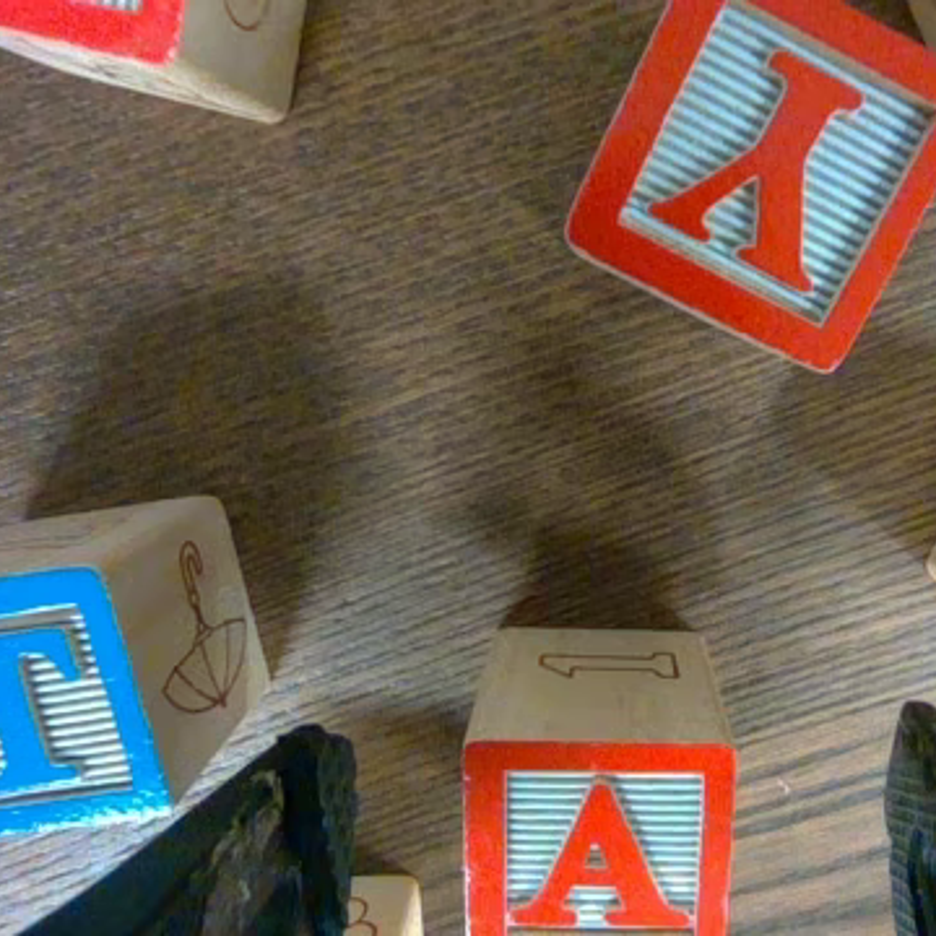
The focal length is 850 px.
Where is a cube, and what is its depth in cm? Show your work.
Pixel: (599, 750)
Opposite edges: (464, 782), (734, 782)
Apparent size = 734 - 464 = 270 px
True size ≈ 3.0 cm
Distance = focal length × true size / apparent size = 850 × 3.0 / 270 = 9.4 cm
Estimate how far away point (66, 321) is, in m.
0.113
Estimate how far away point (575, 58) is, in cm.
10.5
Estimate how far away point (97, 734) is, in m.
0.093
